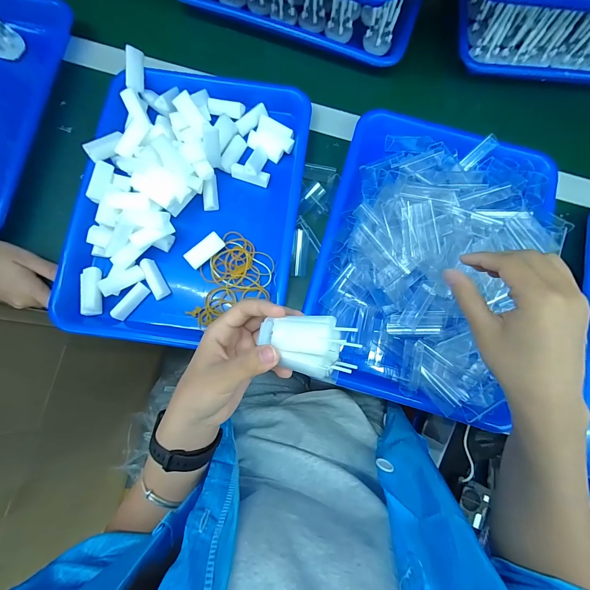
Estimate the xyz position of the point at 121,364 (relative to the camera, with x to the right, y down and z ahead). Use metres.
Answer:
(-0.389, 0.156, 0.684)

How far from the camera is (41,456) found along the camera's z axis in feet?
1.752

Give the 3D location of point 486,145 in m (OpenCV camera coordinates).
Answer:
(0.227, -0.178, 0.363)

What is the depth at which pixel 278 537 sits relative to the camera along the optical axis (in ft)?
0.784

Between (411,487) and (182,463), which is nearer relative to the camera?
(182,463)

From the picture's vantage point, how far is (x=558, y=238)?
0.308 m

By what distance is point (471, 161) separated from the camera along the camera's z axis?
371 millimetres

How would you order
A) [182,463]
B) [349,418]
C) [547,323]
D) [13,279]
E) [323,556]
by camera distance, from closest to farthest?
[547,323], [323,556], [182,463], [13,279], [349,418]

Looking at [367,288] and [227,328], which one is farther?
[367,288]

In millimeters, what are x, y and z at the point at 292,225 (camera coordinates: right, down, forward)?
(-3, -79, 347)

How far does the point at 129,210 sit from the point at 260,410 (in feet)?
1.044

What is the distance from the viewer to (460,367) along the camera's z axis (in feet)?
1.050

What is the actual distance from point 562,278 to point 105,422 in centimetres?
79.4

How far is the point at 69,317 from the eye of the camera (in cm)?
32.8

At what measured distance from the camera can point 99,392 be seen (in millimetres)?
636

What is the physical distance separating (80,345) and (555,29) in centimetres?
88.0

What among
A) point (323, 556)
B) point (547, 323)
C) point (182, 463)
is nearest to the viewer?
point (547, 323)

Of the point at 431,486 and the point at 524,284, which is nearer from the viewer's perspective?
the point at 524,284

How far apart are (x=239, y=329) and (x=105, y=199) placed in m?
0.215

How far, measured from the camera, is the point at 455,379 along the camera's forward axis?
0.321 metres

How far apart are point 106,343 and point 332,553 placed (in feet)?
1.959

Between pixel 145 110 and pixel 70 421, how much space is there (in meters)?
0.563

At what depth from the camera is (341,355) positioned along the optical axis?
1.100 feet
